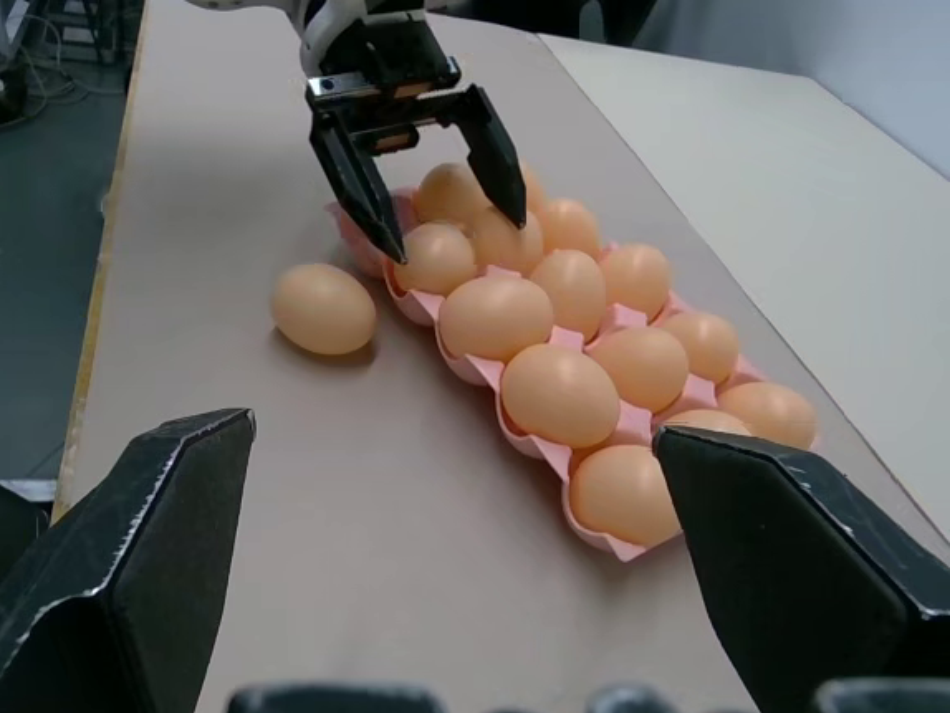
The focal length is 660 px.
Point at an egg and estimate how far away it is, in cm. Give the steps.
Pixel: (323, 310)
Endpoints: (272, 309), (374, 309)
Span in pixels = 374 - 272 = 102 px
Real span ≈ 4.5 cm
Depth = focal length × real span / span in pixels = 660 × 4.5 / 102 = 29.1 cm
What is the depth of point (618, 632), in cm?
23.4
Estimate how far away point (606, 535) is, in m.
0.23
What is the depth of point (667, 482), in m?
0.10
